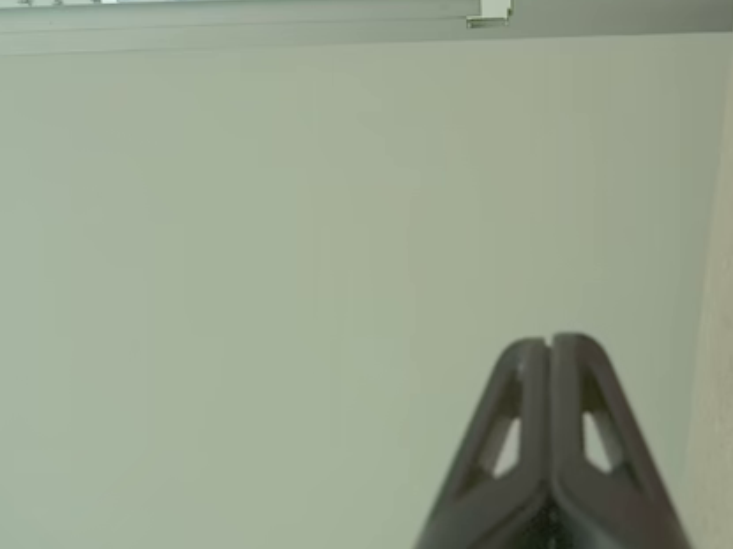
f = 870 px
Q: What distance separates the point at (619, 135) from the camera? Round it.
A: 77 centimeters
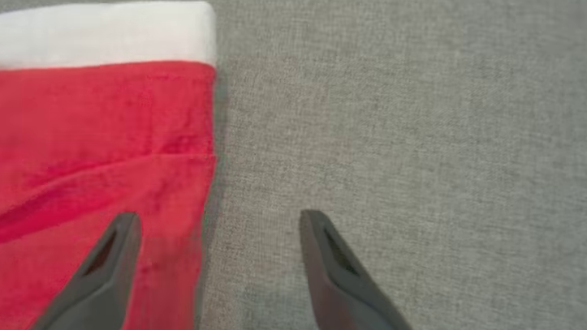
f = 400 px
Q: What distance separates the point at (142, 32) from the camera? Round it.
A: 14 centimeters
